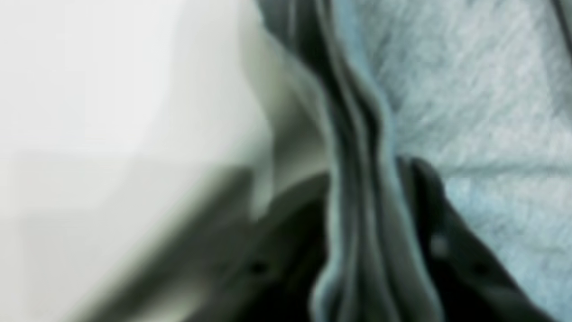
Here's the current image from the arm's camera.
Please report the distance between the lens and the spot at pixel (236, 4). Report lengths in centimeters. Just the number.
10.4
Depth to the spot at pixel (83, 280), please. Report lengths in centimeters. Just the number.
11.2
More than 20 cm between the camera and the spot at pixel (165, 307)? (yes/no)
No
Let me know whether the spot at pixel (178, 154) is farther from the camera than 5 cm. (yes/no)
Yes
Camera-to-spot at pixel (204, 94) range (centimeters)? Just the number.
10.8
